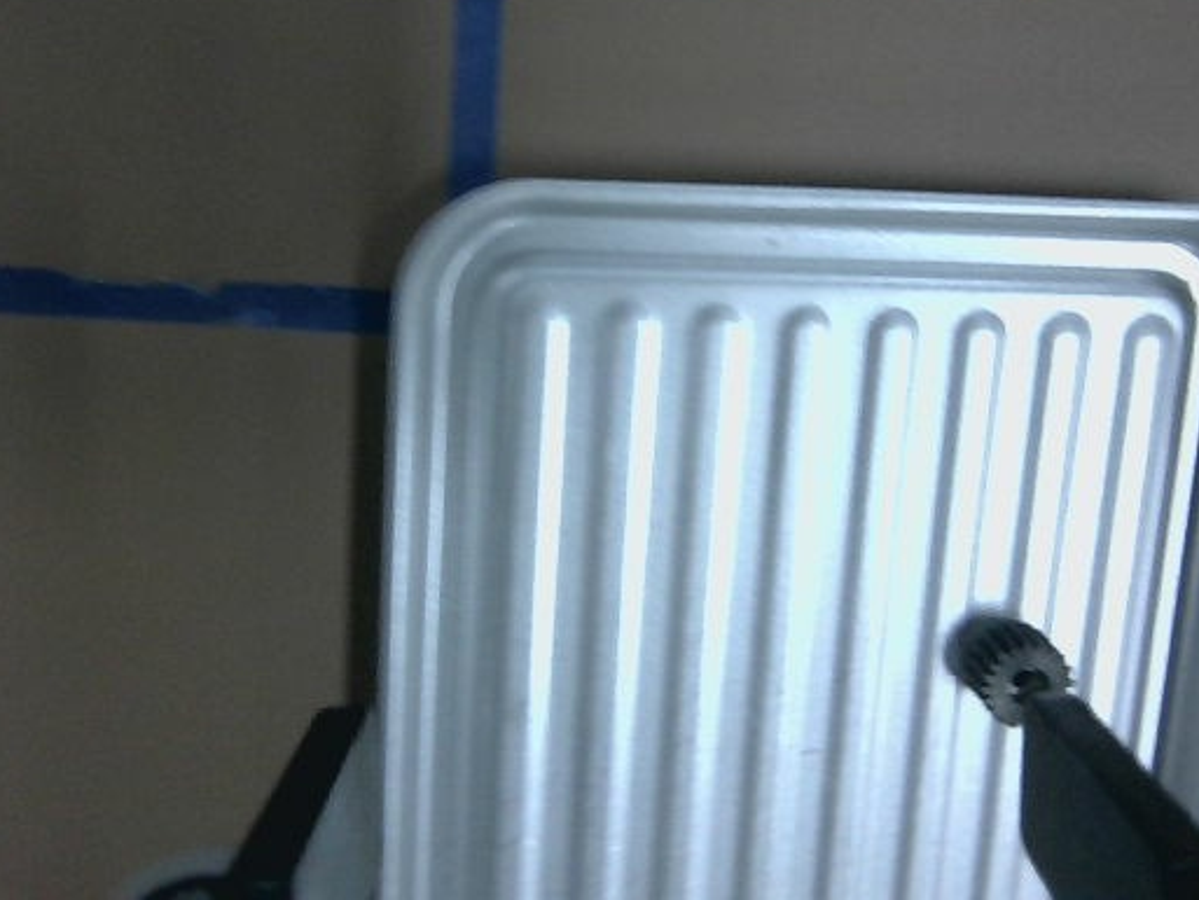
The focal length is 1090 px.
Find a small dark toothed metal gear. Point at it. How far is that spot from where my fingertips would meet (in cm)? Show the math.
Where the fingertips would meet: pixel (692, 730), depth ≈ 16.0 cm
Small dark toothed metal gear: pixel (999, 655), depth ≈ 24.9 cm
Ahead = object depth − fingertip depth = 24.9 − 16.0 = 8.9 cm
Right of the fingertips ≈ 7.7 cm
Down from the fingertips ≈ 1.5 cm
Total distance = √(ahead² + right² + down²) = √(8.9² + 7.7² + 1.5²) = 11.9 cm
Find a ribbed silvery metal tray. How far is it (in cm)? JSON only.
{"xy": [725, 438], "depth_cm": 24.5}
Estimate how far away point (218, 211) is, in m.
0.23
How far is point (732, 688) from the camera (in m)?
0.26
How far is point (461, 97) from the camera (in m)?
0.23
